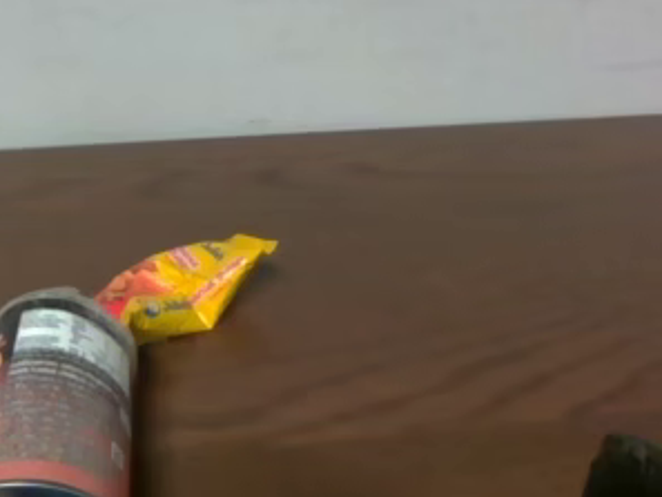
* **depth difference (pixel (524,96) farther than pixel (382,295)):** 21 centimeters
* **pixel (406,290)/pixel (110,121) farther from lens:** pixel (110,121)
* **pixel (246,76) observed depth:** 58 centimeters
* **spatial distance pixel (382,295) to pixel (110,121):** 29 centimeters
